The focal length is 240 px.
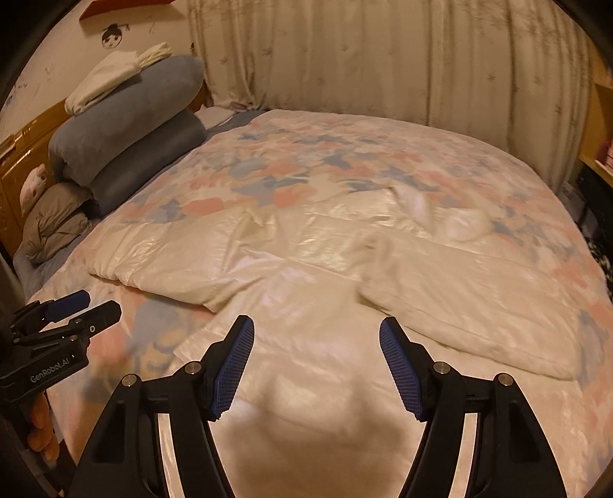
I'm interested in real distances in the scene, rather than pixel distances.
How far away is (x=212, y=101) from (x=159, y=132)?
1.147m

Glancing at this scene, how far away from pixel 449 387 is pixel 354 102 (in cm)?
165.2

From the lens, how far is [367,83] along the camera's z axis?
1165mm

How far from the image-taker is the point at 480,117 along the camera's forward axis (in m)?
1.002

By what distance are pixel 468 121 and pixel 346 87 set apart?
82.8 cm

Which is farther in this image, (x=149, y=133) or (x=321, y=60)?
(x=321, y=60)

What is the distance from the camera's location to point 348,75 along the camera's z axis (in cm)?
116.7

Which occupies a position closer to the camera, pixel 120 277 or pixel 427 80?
pixel 120 277

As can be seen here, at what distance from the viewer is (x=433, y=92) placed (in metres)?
1.042

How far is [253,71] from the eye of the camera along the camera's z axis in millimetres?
1311

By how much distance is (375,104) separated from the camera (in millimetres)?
1247

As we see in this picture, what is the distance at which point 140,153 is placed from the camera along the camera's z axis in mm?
726

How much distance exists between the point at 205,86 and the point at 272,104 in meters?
0.714

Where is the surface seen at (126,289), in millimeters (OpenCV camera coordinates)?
(-351, 58, 338)

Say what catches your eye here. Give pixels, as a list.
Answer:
- grey pillow (53,222)
- cream padded jacket (306,268)
- flowered bedspread (345,153)

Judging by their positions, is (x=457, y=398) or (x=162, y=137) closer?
(x=457, y=398)

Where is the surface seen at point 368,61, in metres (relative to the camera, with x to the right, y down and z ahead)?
(0.353, -1.247, 1.057)

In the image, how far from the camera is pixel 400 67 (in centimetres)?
101.3
